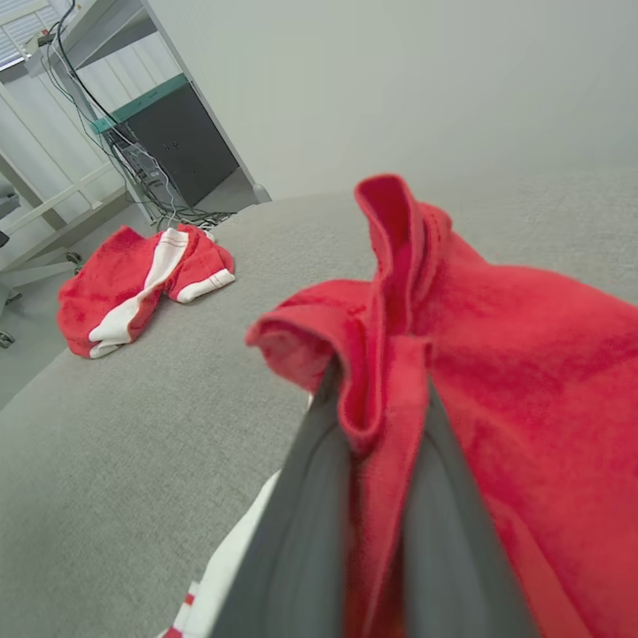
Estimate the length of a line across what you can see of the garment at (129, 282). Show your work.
True size ≈ 16.8 cm
Endpoints: (59, 324), (208, 235)
Size in the image = √((208 − 59)² + (324 − 235)²) = 174 px
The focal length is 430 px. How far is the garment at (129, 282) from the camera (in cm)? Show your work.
Distance from the camera = focal length × true size / size in the image = 430 × 16.8 / 174 = 41.5 cm
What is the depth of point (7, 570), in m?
0.252
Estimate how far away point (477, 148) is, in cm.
68.4
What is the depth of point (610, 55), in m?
0.499
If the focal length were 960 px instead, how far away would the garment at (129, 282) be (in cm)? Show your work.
Distance from the camera = focal length × true size / size in the image = 960 × 16.8 / 174 = 92.7 cm
